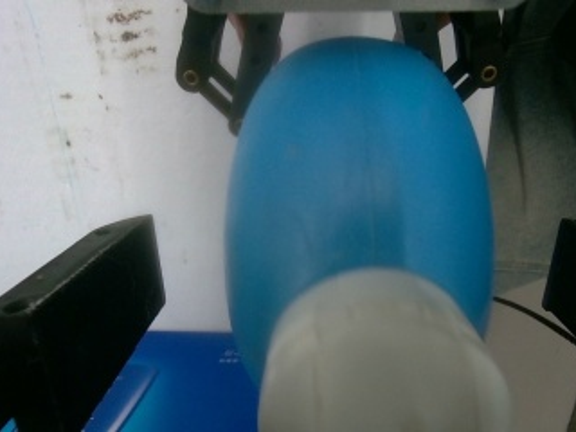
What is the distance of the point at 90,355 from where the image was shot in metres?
0.074

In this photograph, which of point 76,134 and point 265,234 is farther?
point 76,134

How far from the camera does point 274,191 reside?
0.069 m

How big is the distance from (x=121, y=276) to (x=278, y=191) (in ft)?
0.130

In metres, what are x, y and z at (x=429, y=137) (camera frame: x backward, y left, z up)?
(-0.067, -0.025, 0.014)

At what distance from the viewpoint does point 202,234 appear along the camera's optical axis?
0.979 ft

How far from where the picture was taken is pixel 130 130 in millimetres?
278

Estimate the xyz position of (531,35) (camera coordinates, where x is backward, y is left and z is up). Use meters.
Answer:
(-0.362, -0.237, 0.176)

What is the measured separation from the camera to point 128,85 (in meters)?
0.268

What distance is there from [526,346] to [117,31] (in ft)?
4.067

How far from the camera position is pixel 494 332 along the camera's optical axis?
1060mm

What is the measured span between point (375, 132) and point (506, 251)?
1.238ft

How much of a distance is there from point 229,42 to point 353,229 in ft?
0.756

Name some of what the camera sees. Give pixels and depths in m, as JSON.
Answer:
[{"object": "white cap", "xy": [382, 353], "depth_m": 0.049}]

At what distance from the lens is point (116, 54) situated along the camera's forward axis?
26.3 centimetres

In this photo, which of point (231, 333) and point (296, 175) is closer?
point (296, 175)

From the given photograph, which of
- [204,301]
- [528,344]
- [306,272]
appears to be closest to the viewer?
[306,272]

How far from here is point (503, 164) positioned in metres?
0.377
